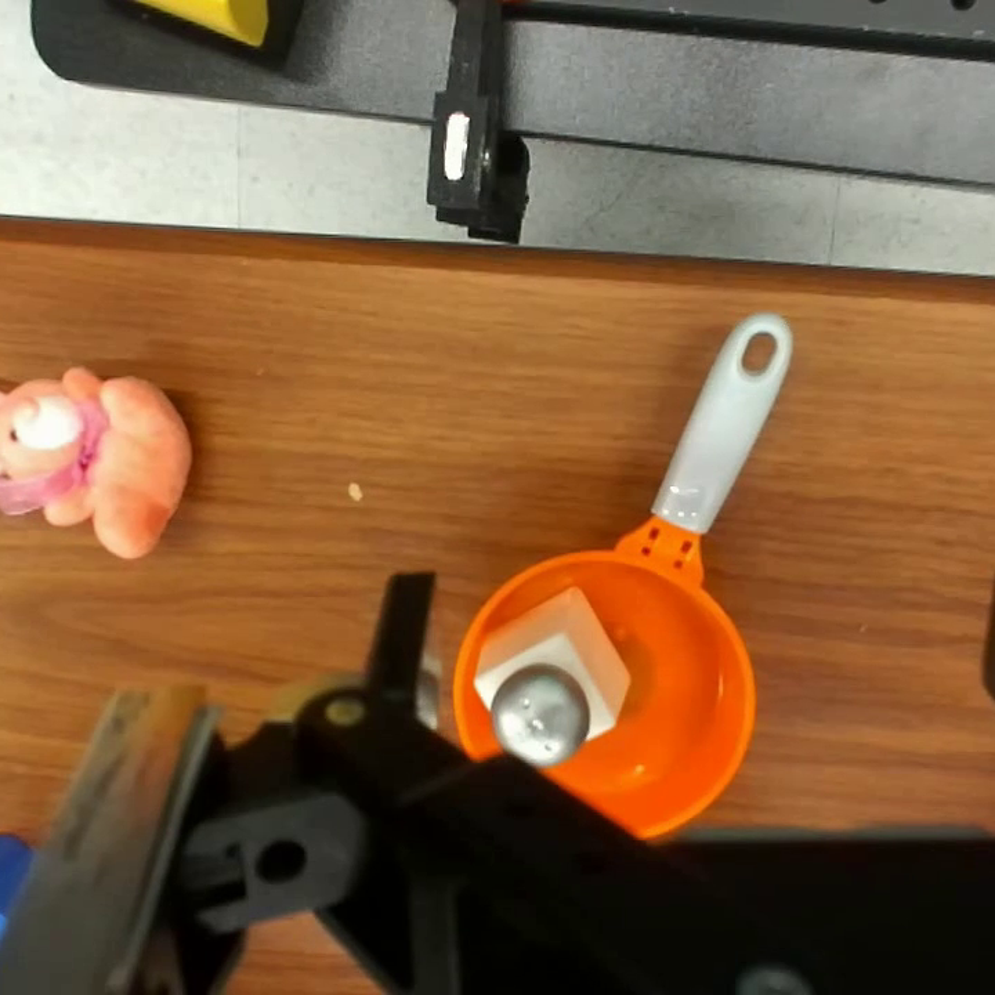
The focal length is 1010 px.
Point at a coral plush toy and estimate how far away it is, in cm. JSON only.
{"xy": [72, 444], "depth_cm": 30.4}
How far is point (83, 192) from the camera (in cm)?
107.9
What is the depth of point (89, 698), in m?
0.359
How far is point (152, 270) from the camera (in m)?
0.318
